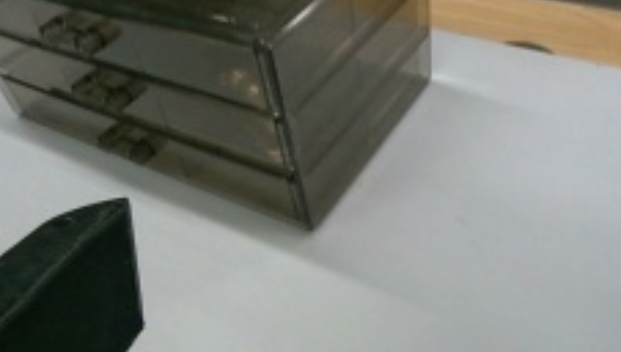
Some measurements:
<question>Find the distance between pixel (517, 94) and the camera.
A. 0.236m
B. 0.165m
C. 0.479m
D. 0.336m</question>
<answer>D.</answer>
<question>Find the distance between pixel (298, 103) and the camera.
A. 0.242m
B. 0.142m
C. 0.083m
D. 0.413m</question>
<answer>A.</answer>
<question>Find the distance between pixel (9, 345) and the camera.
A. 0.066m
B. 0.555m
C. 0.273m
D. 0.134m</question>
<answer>A.</answer>
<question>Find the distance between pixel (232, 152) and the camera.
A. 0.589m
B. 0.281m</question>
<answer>B.</answer>
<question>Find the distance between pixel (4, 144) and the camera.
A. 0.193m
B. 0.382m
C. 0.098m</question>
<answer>B.</answer>
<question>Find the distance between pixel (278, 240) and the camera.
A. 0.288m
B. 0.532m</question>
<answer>A.</answer>
